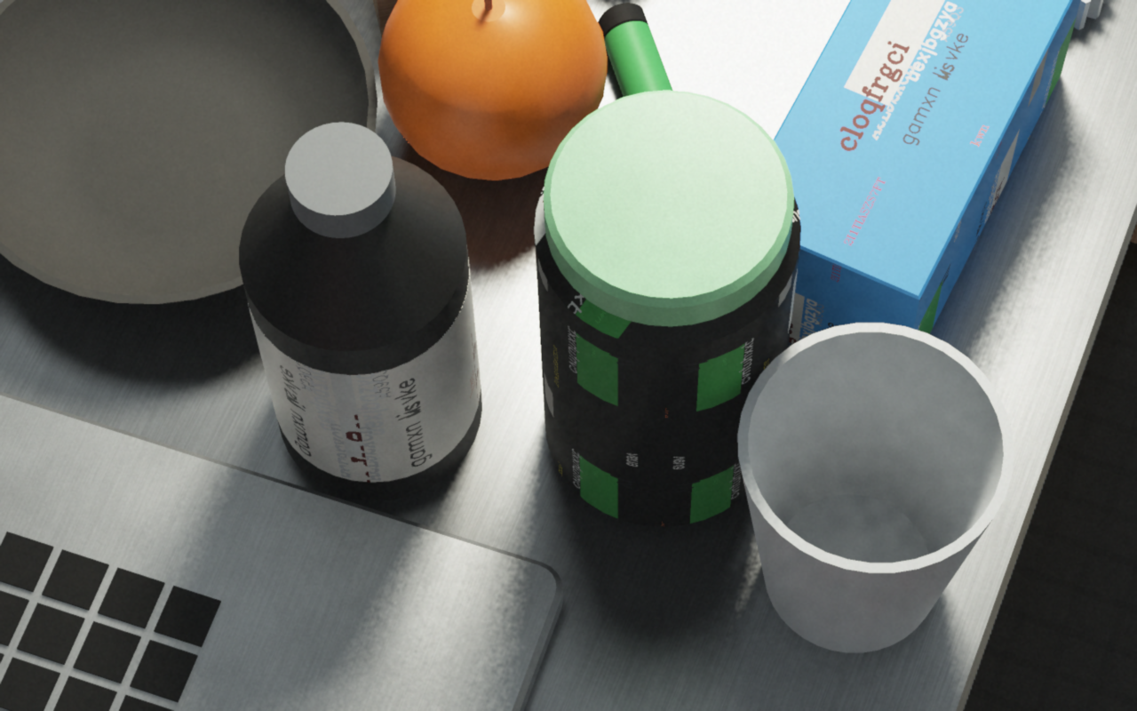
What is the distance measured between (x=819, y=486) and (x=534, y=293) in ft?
0.392

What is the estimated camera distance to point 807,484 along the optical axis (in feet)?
2.906

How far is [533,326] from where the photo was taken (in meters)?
0.932

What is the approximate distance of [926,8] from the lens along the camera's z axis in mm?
908

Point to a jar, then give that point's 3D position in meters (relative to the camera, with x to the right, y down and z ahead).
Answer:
(661, 299), at (0.025, -0.015, 0.765)

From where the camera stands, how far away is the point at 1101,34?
3.215 ft

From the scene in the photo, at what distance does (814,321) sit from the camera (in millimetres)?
906

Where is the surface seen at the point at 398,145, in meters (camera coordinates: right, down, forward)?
(-0.058, -0.072, 0.964)

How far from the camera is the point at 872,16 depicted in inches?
35.71

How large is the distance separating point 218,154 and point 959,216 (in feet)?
0.843

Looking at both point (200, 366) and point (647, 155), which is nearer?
point (647, 155)

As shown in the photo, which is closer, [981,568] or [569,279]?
[569,279]

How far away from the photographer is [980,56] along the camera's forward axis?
90.0 cm

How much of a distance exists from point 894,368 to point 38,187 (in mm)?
305

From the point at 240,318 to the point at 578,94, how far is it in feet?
0.444

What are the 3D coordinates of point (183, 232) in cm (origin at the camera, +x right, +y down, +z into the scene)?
(-13.0, -4.1, 94.5)

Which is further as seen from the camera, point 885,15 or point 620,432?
point 885,15

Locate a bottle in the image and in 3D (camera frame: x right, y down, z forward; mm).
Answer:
[363, 315], at (-59, -11, 804)

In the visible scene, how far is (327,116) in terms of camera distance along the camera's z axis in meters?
0.954
